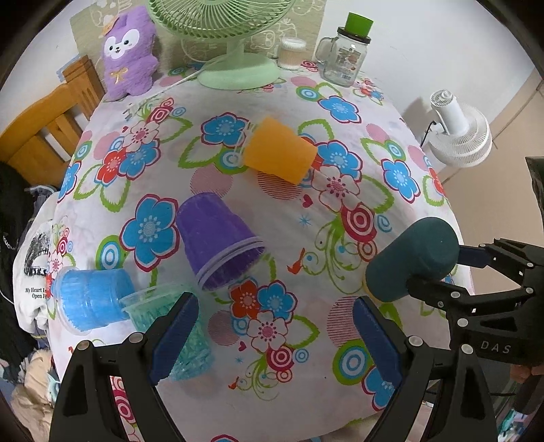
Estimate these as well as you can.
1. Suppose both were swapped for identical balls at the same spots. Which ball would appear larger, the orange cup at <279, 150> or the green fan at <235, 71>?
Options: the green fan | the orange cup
the orange cup
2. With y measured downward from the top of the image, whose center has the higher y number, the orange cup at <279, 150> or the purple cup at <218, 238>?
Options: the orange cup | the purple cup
the purple cup
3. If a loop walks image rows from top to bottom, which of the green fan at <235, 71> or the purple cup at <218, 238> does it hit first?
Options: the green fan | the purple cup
the green fan
